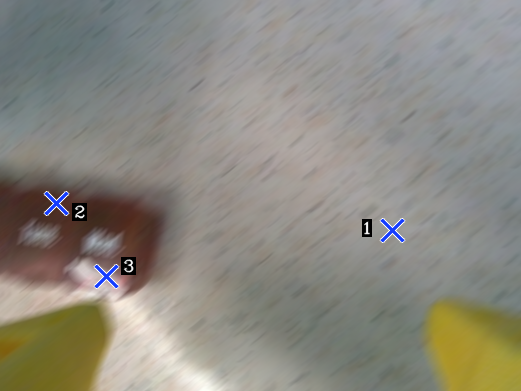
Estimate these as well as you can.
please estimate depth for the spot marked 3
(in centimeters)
12.7 centimeters

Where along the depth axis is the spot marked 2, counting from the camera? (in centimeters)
13.4 centimeters

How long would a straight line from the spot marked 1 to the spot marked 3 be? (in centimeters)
12.2 centimeters

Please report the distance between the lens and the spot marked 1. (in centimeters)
13.9 centimeters

